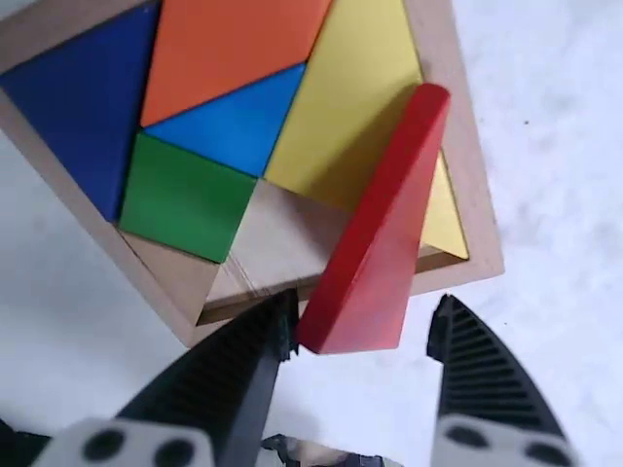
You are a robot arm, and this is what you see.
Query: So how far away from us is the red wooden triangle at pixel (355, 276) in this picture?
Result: 10.2 centimeters.
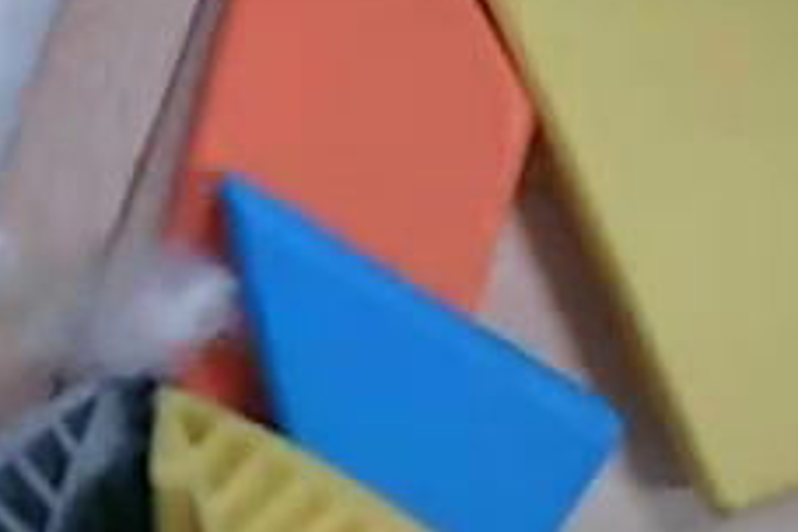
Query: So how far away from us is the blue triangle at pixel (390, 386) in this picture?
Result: 11.8 centimeters.
